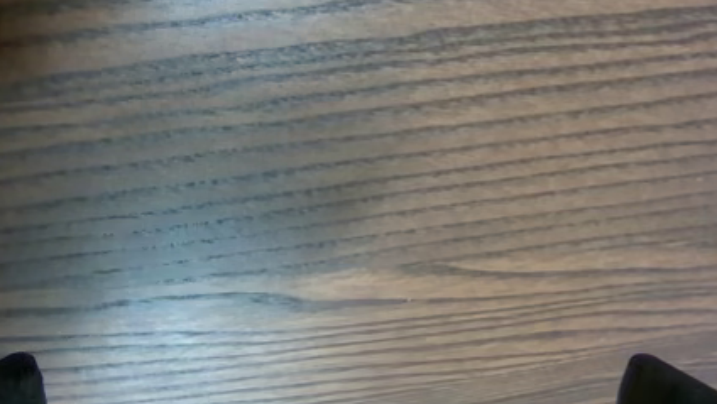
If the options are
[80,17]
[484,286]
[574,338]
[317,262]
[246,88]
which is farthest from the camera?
[574,338]

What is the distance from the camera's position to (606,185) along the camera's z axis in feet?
0.69

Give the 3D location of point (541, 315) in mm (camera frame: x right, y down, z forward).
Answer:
(74, 46, 229)

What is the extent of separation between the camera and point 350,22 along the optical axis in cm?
14.6

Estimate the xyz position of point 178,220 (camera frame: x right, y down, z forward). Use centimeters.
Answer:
(-5.2, 0.5, 15.4)

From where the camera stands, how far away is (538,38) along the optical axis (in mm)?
169

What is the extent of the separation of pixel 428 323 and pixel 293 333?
5.2cm

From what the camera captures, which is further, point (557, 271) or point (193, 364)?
point (557, 271)

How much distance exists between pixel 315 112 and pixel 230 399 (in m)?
0.11

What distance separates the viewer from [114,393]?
0.17 metres

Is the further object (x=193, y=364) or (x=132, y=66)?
(x=193, y=364)

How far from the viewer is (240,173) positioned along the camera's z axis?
15.4cm

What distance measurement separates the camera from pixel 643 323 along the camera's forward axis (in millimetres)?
258

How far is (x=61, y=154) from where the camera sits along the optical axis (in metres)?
0.13

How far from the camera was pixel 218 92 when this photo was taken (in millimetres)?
142

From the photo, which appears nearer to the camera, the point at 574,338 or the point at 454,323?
the point at 454,323

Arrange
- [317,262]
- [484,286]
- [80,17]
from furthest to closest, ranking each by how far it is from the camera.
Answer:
[484,286] > [317,262] > [80,17]

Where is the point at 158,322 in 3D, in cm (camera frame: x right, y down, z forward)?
(-6.2, 3.7, 16.7)

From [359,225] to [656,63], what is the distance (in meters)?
0.12

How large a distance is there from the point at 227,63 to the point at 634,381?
0.11 metres

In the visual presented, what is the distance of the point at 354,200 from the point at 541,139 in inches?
2.66

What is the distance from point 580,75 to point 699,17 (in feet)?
0.15

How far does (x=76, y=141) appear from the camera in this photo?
0.440ft
